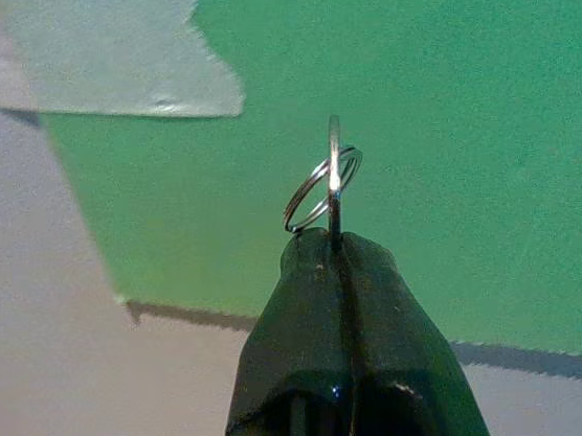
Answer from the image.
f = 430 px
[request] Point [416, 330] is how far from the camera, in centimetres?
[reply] Point [416, 330] lies at roughly 6.4 centimetres from the camera.
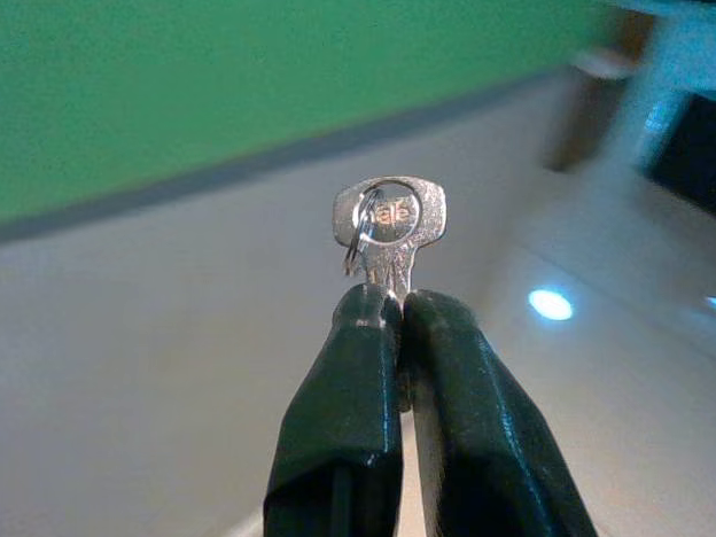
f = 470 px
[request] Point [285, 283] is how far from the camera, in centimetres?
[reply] Point [285, 283] lies at roughly 38.2 centimetres from the camera.
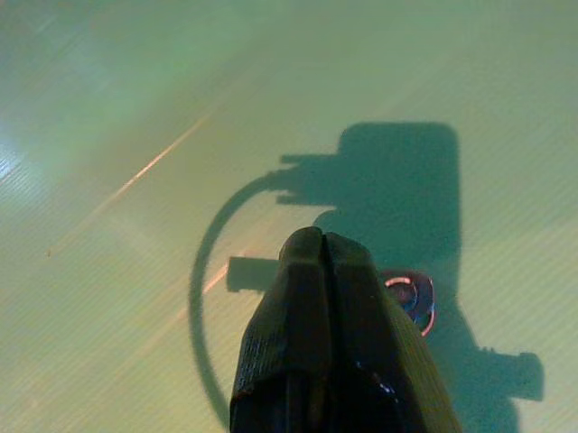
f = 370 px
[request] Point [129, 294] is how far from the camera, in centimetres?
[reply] Point [129, 294] lies at roughly 15.6 centimetres from the camera.
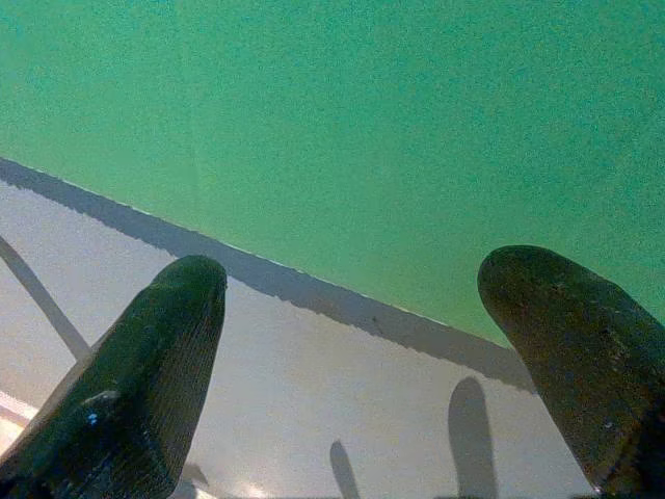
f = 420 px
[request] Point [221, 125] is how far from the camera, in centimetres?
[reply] Point [221, 125] lies at roughly 11.5 centimetres from the camera.
